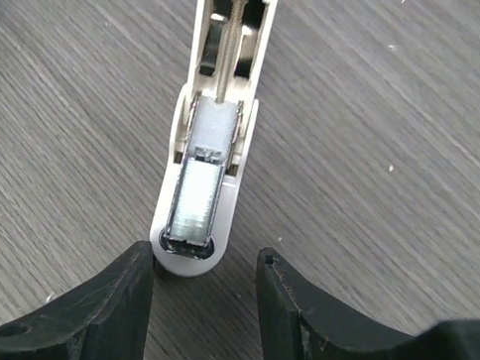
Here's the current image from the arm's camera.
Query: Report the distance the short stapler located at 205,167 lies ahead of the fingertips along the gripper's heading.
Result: 2.2 cm
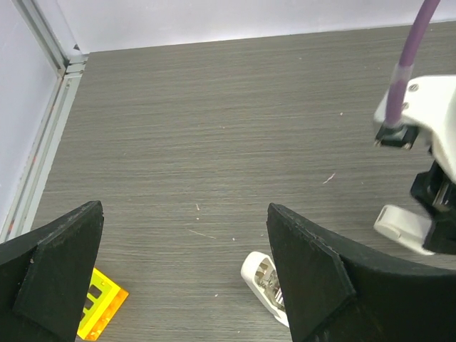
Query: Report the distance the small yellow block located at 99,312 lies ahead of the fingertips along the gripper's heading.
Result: 1.7 cm
